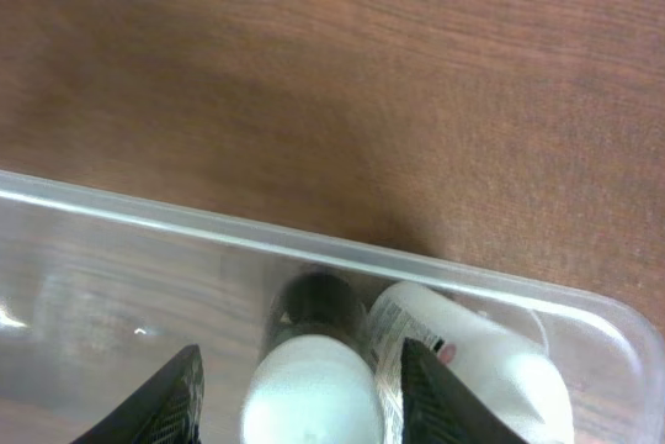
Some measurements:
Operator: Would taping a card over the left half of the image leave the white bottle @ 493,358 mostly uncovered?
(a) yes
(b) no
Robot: (a)
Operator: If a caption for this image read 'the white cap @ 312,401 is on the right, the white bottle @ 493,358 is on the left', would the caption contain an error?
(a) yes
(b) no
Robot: (a)
